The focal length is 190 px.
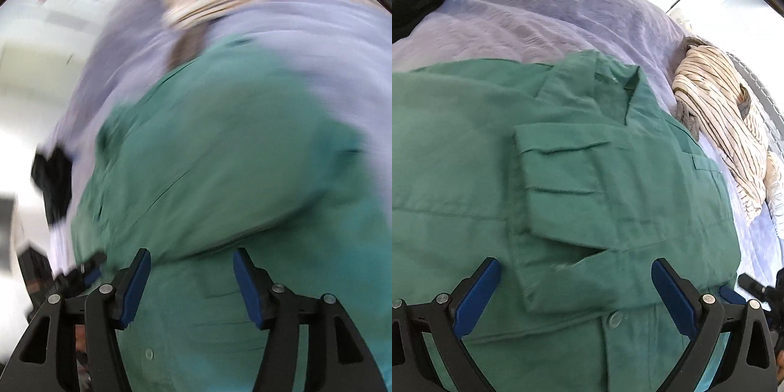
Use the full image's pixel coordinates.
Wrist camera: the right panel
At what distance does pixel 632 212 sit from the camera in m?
0.16

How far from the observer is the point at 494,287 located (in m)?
0.09

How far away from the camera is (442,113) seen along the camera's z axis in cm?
9.7

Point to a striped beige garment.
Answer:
[727, 120]

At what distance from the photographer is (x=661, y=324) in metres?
0.14

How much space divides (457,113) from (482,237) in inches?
3.73

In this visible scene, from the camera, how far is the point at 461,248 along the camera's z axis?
0.292 feet

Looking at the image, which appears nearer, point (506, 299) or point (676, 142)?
point (506, 299)

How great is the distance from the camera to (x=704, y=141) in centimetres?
35.8

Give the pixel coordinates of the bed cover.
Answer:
[513,27]

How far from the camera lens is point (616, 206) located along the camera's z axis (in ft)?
0.50

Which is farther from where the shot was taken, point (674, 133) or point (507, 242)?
point (674, 133)

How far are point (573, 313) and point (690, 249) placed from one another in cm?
15.4

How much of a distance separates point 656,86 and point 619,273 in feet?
1.20

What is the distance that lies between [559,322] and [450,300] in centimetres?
7.6

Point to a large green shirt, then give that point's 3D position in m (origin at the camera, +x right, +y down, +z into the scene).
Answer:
(453, 157), at (-0.089, -0.027, 0.099)

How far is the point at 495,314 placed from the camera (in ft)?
0.28

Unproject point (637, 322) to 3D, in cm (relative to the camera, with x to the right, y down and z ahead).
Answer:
(4.7, 11.1, 13.3)

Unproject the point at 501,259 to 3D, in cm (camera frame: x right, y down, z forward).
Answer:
(-5.3, 3.9, 10.0)
